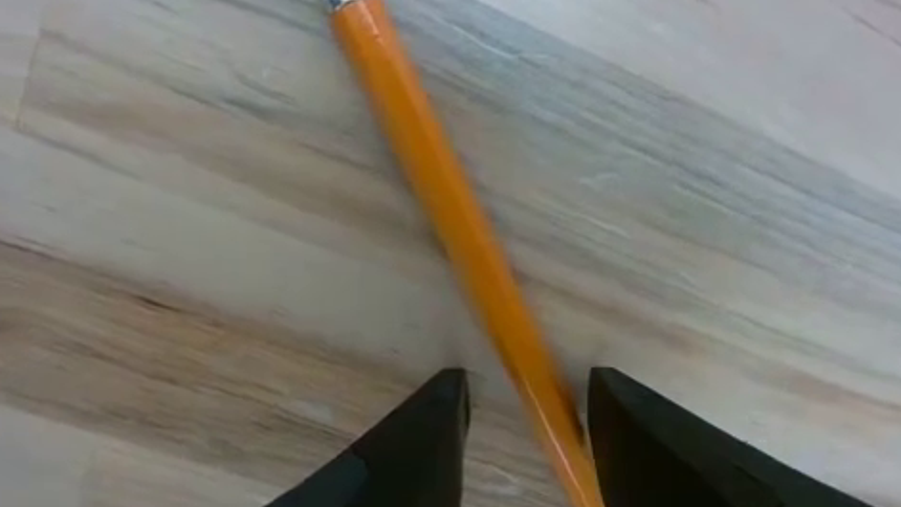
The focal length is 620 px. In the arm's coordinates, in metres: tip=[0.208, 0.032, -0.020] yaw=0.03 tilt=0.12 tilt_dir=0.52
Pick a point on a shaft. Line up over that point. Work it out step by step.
Shaft: at (553, 416)
Spot straight below the gripper: (520, 399)
Error right in the picture ≈ 0.004 m
Error up in the picture ≈ 0.001 m
Picture right, in the arm's axes = (cos(yaw), sin(yaw)) = (cos(0.03), sin(0.03)) = (1.000, 0.030)
Picture up, in the arm's axes = (-sin(yaw), cos(yaw)) = (-0.030, 1.000)
Move = error right · picture right + error up · picture up = 0.004 · (1.000, 0.030) + 0.001 · (-0.030, 1.000) = (0.004, 0.001) m
New position = tip + move = (0.208, 0.032) + (0.004, 0.001) = (0.212, 0.033) m
Distance to move = √(0.004² + 0.001²) = 0.004 m
Lined up before the move (within 0.02 m)? 0.004 < 0.02, so yes
